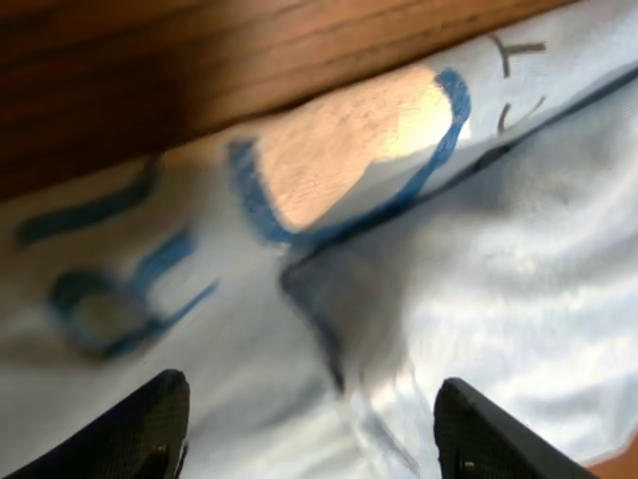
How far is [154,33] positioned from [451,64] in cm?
7.0

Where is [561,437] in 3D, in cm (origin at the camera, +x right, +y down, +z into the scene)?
(11.1, 9.0, 19.6)

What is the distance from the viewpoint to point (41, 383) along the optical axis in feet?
0.356

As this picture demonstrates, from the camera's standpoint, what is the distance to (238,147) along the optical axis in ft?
0.336

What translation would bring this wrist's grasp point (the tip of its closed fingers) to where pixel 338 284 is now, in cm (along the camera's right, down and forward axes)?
(0.7, -2.1, 3.0)

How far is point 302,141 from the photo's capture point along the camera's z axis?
0.346 feet

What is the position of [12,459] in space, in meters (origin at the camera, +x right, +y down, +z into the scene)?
(-0.080, 0.058, 0.111)

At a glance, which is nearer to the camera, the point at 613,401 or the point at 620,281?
the point at 620,281

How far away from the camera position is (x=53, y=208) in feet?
0.319

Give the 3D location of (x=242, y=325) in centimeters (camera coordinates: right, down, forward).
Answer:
(-2.2, 2.5, 12.7)

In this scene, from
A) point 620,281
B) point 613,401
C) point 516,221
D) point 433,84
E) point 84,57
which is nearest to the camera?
point 84,57

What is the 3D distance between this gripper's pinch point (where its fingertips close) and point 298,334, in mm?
39

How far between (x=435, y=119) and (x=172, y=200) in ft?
0.227

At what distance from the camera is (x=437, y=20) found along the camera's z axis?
0.343ft

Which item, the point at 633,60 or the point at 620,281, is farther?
the point at 620,281

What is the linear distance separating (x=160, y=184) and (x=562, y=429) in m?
0.200

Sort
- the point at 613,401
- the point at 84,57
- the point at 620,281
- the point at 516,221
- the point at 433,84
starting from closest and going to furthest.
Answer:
the point at 84,57
the point at 433,84
the point at 516,221
the point at 620,281
the point at 613,401

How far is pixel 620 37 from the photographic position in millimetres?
118

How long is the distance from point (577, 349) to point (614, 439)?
8.6 cm

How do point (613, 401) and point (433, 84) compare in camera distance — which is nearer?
point (433, 84)

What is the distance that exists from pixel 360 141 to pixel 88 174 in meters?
0.065

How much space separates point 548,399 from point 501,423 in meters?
0.131

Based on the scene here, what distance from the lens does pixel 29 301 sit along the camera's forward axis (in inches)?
4.00

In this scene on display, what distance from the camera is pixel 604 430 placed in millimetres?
206

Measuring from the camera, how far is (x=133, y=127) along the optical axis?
0.095 meters

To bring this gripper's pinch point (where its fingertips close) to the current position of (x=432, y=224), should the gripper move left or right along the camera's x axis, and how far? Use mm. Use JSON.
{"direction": "right", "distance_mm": 34}

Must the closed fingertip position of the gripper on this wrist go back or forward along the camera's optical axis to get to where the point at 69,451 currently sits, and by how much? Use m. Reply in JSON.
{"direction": "back", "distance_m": 0.036}
